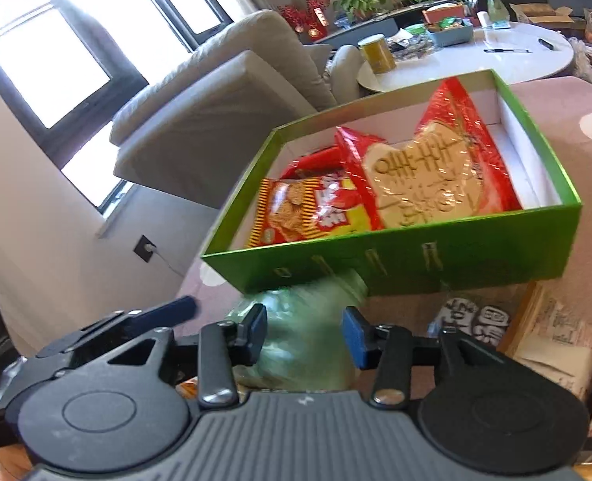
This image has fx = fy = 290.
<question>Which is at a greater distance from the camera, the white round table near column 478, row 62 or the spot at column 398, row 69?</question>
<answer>spot at column 398, row 69</answer>
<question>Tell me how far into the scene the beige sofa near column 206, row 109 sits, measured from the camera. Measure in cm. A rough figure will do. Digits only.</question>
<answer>51</answer>
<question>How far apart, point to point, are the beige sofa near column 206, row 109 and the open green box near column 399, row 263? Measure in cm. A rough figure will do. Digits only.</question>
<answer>49</answer>
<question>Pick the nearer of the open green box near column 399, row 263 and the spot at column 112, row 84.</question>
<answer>open green box near column 399, row 263</answer>
